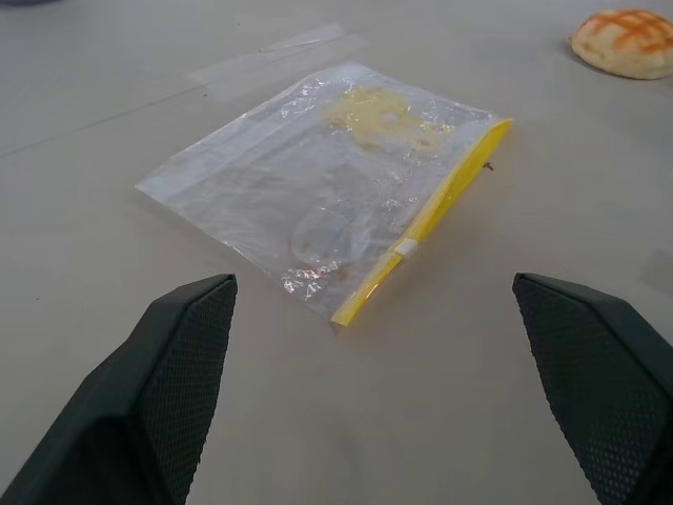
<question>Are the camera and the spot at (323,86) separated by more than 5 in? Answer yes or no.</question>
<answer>Yes</answer>
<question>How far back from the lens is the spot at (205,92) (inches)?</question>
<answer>12.4</answer>
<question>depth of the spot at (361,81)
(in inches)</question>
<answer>13.1</answer>
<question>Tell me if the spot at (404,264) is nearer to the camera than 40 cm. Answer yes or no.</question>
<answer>Yes</answer>
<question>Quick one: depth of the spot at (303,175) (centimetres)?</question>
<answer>25.8</answer>
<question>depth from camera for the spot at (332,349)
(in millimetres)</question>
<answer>176</answer>
